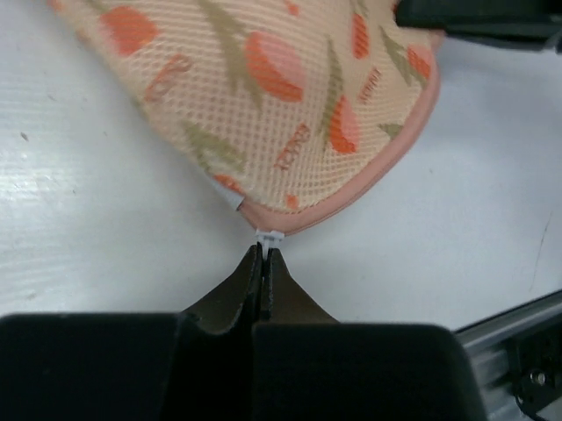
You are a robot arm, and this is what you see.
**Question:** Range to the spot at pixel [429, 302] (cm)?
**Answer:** about 28.0 centimeters

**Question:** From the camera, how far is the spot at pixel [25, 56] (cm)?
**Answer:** about 16.8 centimeters

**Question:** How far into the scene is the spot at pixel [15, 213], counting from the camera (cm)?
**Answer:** about 16.1 centimeters

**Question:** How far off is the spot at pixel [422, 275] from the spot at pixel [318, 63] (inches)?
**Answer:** about 8.1 inches

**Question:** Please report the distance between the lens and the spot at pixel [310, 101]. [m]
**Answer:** about 0.140 meters

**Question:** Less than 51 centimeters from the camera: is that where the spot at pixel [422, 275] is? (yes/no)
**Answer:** yes

